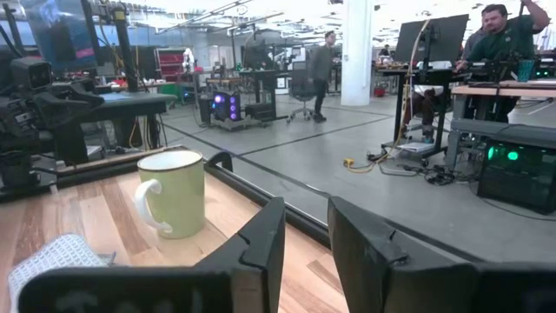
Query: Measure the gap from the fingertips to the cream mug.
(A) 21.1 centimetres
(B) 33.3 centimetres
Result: (B) 33.3 centimetres
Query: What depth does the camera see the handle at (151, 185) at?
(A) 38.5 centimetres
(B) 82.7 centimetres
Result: (A) 38.5 centimetres
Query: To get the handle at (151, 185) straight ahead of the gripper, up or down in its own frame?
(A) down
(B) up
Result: (A) down
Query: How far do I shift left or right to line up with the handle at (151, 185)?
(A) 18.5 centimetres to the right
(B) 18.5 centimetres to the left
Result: (B) 18.5 centimetres to the left
